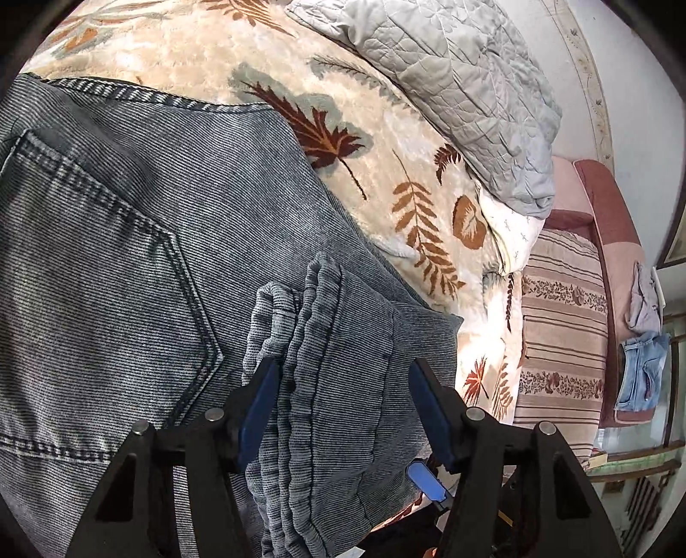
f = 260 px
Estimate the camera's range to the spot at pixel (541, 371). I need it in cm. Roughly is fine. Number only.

50

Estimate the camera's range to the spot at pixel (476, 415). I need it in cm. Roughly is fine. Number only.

7

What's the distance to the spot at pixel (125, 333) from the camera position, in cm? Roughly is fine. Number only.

7

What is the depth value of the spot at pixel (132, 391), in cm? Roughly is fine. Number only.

7

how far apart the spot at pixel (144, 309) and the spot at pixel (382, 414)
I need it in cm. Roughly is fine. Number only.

14

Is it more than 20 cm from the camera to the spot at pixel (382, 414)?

no

